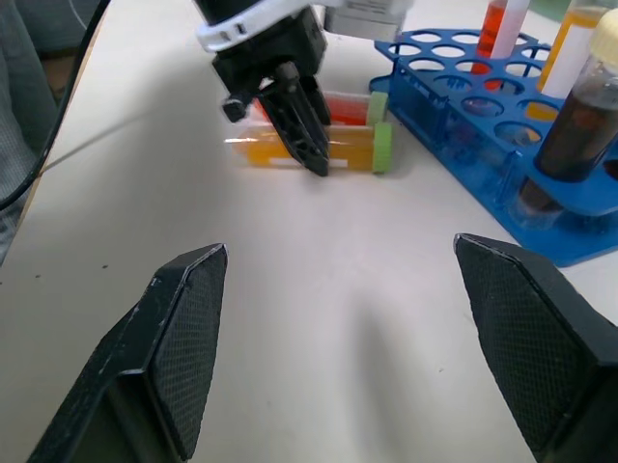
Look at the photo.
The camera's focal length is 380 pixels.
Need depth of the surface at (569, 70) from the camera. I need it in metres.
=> About 0.252m.
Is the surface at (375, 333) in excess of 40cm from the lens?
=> No
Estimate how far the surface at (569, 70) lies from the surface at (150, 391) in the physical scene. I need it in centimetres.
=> approx 30.9cm
